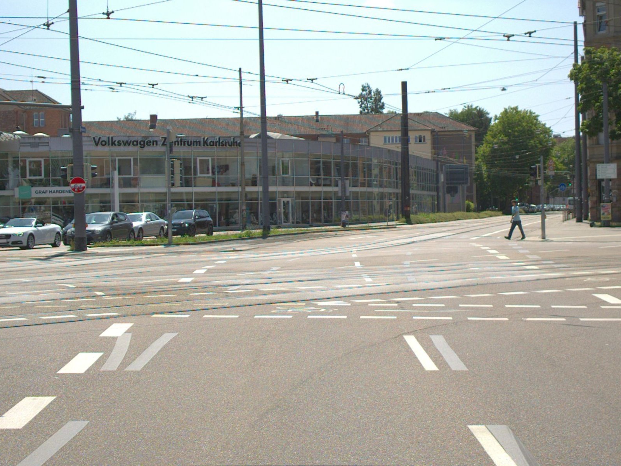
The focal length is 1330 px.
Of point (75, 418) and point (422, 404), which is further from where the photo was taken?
point (422, 404)

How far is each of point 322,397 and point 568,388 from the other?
211 centimetres

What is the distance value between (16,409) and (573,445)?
14.1 feet

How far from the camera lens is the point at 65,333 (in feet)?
50.4

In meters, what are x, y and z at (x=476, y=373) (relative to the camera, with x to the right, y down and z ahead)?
(1.52, 1.28, 12.25)

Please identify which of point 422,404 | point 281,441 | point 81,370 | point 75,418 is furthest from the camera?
point 81,370

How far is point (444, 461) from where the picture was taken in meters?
8.19

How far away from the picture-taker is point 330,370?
40.9ft

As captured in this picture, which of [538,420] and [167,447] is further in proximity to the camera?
[538,420]

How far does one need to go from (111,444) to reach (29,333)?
692 cm

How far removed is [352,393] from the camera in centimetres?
1104

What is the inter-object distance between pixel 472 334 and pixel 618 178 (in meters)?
55.5

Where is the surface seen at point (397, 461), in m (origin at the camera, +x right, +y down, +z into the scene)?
(0.53, 1.39, 8.19)

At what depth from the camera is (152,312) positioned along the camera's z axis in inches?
709

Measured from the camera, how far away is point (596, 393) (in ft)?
36.0

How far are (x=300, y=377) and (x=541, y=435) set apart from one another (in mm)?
3232

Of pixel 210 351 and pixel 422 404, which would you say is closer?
pixel 422 404

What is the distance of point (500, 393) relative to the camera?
1101 cm

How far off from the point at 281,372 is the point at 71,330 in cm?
428

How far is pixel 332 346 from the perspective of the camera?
14.3 m

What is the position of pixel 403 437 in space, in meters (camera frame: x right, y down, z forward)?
(0.63, 1.37, 9.02)

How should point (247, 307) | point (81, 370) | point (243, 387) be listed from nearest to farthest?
point (243, 387) → point (81, 370) → point (247, 307)

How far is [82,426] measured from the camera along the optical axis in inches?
371
